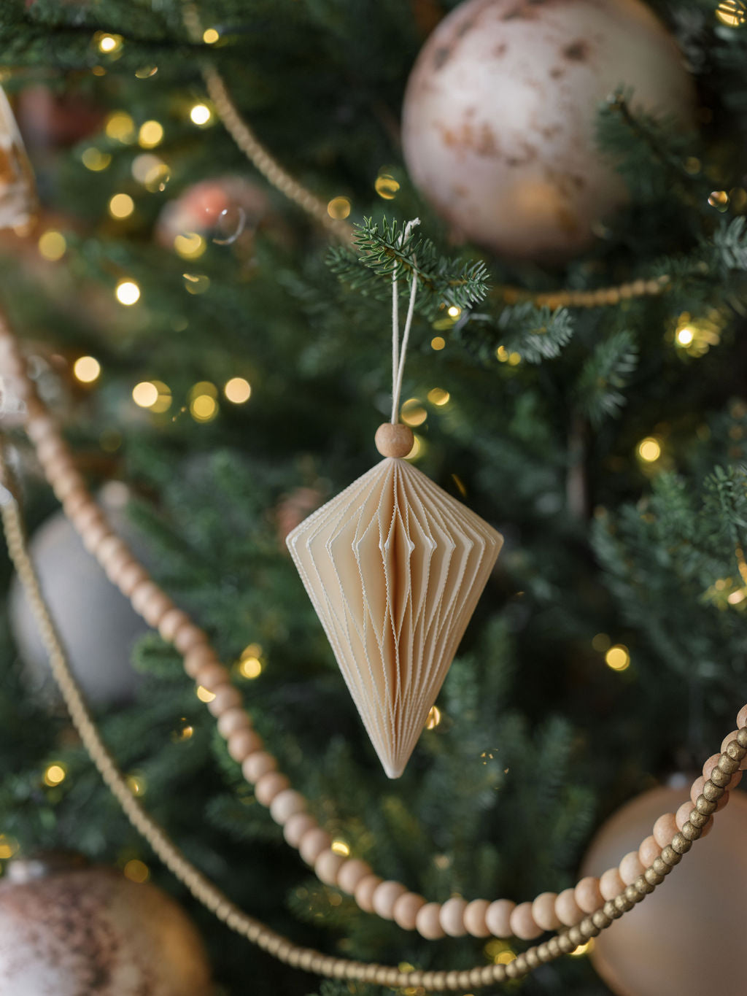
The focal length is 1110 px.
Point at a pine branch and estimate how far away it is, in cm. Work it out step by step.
Location: (408, 264)
Edges: (330, 250), (487, 290)
Size in the image = sqrt((487 - 330)^2 + (290 - 250)^2) = 162 px
Physical size: about 5.8 cm
Depth = focal length * physical size / size in the image = 1110 * 5.8 / 162 = 39.7 cm
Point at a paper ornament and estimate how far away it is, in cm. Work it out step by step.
Location: (395, 592)
Edges: (392, 425), (395, 775)
Size in the image = sqrt((395 - 392)^2 + (775 - 425)^2) = 350 px
Physical size: about 12.3 cm
Depth = focal length * physical size / size in the image = 1110 * 12.3 / 350 = 39.0 cm
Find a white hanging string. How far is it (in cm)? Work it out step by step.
Location: (395, 330)
Edges: (393, 423), (413, 218)
Size in the image = sqrt((413 - 393)^2 + (423 - 218)^2) = 206 px
Physical size: about 7.5 cm
Depth = focal length * physical size / size in the image = 1110 * 7.5 / 206 = 40.4 cm
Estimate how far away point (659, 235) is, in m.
0.513
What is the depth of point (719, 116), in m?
0.517
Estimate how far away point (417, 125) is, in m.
0.488
